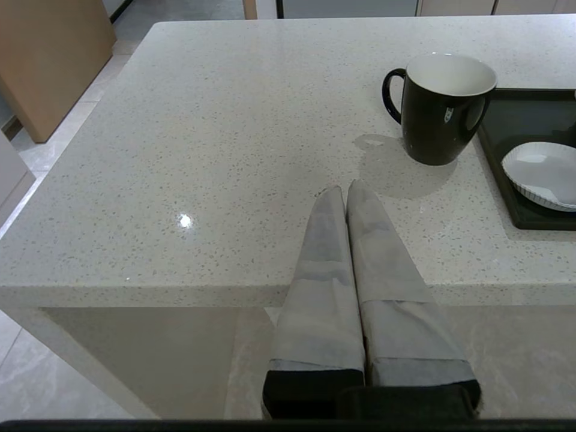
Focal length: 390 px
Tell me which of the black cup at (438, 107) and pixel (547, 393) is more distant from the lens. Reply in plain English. Pixel (547, 393) is more distant.
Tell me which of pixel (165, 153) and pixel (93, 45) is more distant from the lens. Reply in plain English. Pixel (93, 45) is more distant.
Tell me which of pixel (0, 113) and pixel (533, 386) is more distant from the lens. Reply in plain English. Pixel (0, 113) is more distant.
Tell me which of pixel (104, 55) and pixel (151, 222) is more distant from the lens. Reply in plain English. Pixel (104, 55) is more distant.
